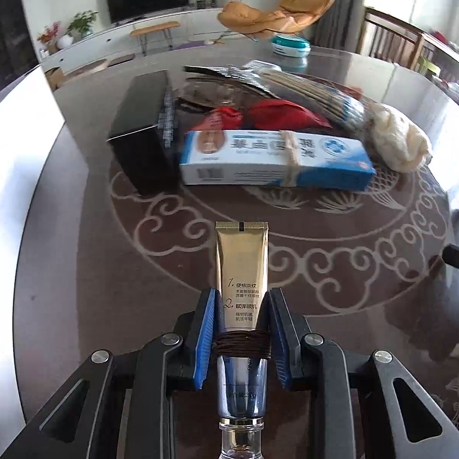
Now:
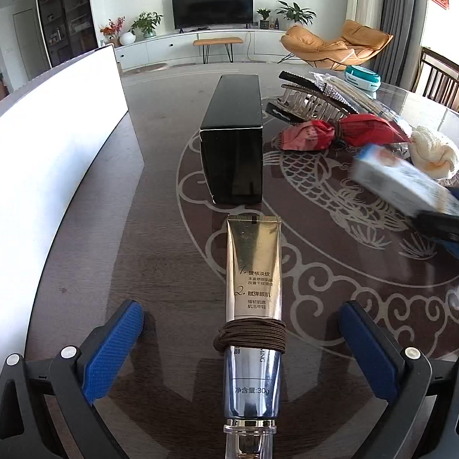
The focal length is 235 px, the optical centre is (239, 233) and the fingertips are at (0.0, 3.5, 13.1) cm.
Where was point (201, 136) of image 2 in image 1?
[111, 143]
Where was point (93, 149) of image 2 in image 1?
[37, 166]
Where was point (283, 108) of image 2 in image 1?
[191, 100]
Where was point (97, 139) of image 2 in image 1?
[40, 156]
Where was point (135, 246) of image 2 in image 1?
[90, 249]
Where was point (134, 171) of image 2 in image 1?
[79, 179]
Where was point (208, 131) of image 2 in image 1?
[114, 138]
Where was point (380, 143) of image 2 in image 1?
[294, 126]
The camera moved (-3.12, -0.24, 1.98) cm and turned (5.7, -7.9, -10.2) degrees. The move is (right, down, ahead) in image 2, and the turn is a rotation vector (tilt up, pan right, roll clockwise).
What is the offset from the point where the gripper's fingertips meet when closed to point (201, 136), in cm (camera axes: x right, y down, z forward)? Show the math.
In image 1: (111, 143)
Lens distortion: too large to triangulate
Estimated depth: about 11.5 cm
Right of the camera: about -2.0 cm
Down from the camera: about -5.1 cm
From the fingertips = (right, down, depth) - fingertips = (-2.0, -5.1, 11.5) - (0.0, 3.5, 13.1) = (-2.0, -8.6, -1.6) cm
If I closed now, would that point be between the fingertips? no
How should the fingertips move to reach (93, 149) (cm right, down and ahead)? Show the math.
In image 1: (37, 166)
Lens distortion: too large to triangulate
Estimated depth: about 18.7 cm
Right of the camera: about -14.4 cm
Down from the camera: about -8.2 cm
From the fingertips = (right, down, depth) - fingertips = (-14.4, -8.2, 18.7) - (0.0, 3.5, 13.1) = (-14.4, -11.7, 5.6) cm
If I closed now, would that point be between the fingertips? no
